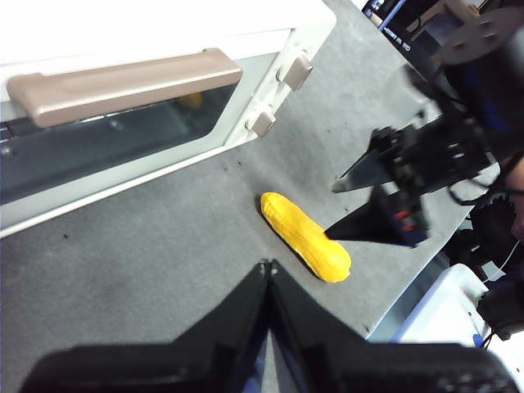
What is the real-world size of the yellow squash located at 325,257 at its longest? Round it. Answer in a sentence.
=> It measures roughly 5 inches.
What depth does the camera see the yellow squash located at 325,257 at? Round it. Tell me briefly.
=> Roughly 16 inches from the viewpoint.
